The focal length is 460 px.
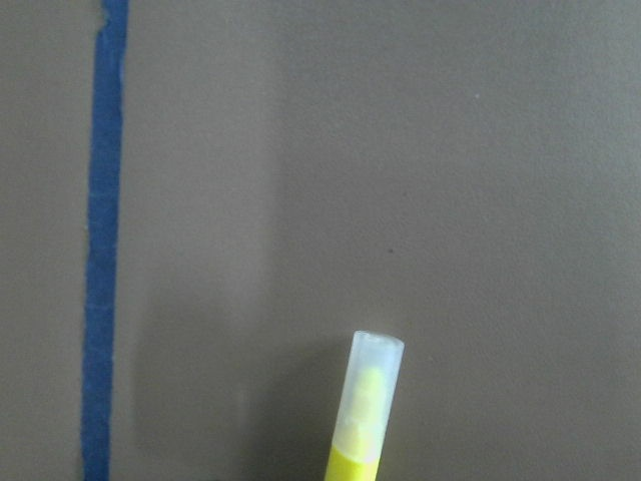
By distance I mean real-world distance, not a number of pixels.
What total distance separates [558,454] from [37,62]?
0.21 metres

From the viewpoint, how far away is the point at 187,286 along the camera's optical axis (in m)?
0.15

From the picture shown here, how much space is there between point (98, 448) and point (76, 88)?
0.388ft

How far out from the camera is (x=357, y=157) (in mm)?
149

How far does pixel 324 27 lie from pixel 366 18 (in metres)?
0.01

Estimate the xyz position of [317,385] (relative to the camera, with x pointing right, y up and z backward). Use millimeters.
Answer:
(-1, -48, -153)

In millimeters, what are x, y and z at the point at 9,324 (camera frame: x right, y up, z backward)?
(-103, -28, -152)

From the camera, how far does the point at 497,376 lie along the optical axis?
153 mm

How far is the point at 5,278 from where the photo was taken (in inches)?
5.96

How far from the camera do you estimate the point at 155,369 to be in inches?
6.01

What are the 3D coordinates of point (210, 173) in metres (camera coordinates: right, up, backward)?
(-0.036, 0.021, -0.150)

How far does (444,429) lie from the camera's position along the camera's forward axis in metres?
0.15

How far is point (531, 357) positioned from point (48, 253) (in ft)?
0.53

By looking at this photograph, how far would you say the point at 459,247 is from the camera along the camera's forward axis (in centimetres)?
15.1

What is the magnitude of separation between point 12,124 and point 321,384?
0.13 metres

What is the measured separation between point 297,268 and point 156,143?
0.199 feet

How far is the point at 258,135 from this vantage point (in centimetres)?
14.9

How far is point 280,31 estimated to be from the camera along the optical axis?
5.80 inches
